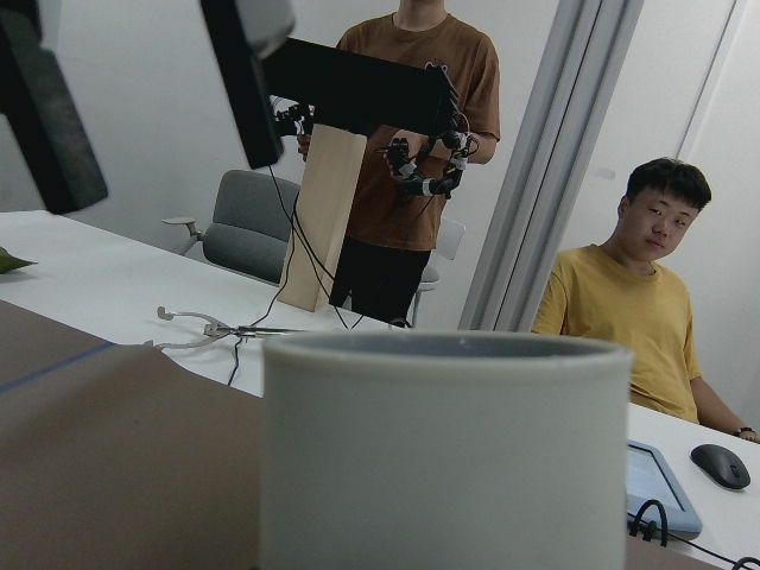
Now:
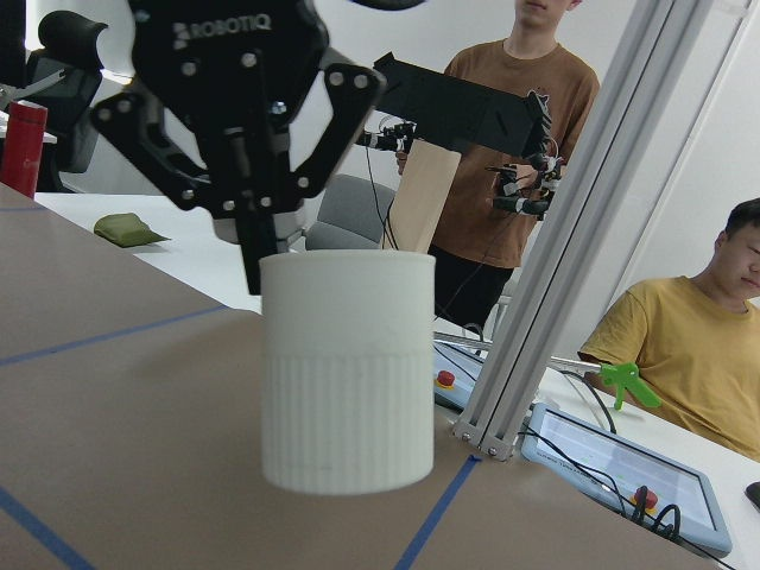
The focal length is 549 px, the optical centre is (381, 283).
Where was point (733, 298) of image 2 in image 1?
[640, 261]
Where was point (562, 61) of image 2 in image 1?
[454, 30]
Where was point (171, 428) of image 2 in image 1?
[44, 540]
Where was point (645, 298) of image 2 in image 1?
[561, 271]
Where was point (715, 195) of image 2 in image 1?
[608, 162]
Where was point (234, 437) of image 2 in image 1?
[138, 534]
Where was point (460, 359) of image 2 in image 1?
hidden
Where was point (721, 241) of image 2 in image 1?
[623, 206]
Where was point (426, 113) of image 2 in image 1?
[325, 93]
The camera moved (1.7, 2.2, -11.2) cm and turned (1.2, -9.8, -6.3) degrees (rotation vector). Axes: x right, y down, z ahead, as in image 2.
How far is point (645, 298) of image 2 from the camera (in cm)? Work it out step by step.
Match in image 1: (561, 271)
Lens distortion: small
Without the rotation = (561, 271) rotated by (-1.2, 9.8, 6.3) degrees = (672, 309)
Parallax in x = 672 - 645 = 27 px
Pixels from centre = 672 - 381 = 291 px
Depth = (focal length × move right - pixels from centre × move ahead) / parallax = (549 × 1.7 - 291 × (-11.2)) / 27 = (933.3 - (-3259.2)) / 27 = 4192.5 / 27 = 155.3 cm
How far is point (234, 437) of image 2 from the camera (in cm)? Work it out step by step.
Match in image 1: (138, 534)
Lens distortion: small
Without the rotation = (138, 534) rotated by (-1.2, 9.8, 6.3) degrees = (217, 510)
Parallax in y = 510 - 437 = 73 px
Pixels from centre = 510 - 283 = 227 px
Depth = (focal length × move down - pixels from centre × move ahead) / parallax = (549 × 2.2 - 227 × (-11.2)) / 73 = (1207.8 - (-2542.4)) / 73 = 3750.2 / 73 = 51.4 cm
